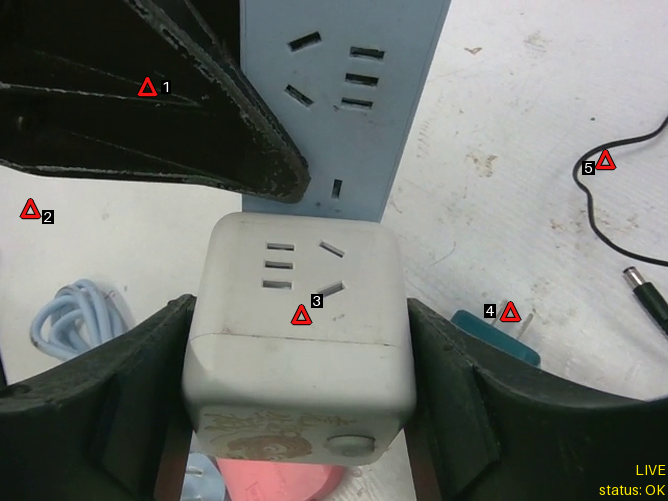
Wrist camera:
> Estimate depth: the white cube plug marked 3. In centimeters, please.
Approx. 11.3 cm.
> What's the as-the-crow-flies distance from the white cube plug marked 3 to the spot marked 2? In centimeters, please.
Approx. 44.9 cm.
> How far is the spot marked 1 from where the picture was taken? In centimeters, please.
Approx. 10.2 cm.
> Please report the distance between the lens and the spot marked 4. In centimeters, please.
Approx. 23.1 cm.
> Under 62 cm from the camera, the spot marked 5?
Yes.
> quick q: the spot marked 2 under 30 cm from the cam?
No.
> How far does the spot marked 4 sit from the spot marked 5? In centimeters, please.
Approx. 9.9 cm.
